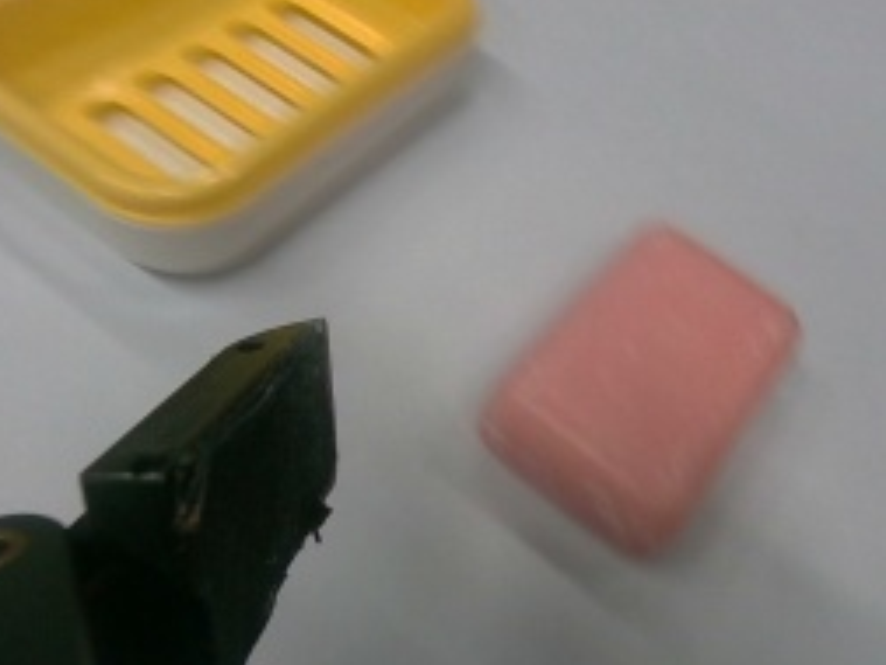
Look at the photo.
Q1. What's the minimum gripper opening that fits around the pink soap bar? (in centimetres)
A1. 4.9 cm

Q2. Which object has the greater depth, the pink soap bar or the yellow soap dish?
A2. the yellow soap dish

